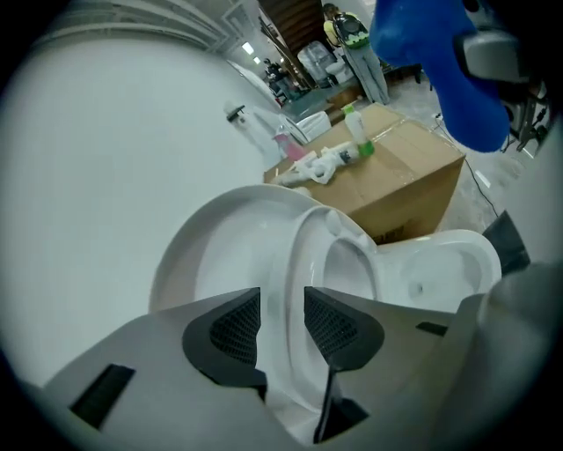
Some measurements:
- Estimate the distance from the camera to the spot at pixel (296, 172).
- About 56.4cm.
- how far away is the spot at pixel (318, 173) from the camera in this shot
- About 50.3cm.
- Estimate depth: the spot at pixel (170, 179).
- About 39.7cm.
- How far is the spot at pixel (337, 158) from where the picture was taken?
- About 47.9cm.
- The spot at pixel (244, 102) or the spot at pixel (345, 162): which one is farther away from the camera?
- The spot at pixel (244, 102).
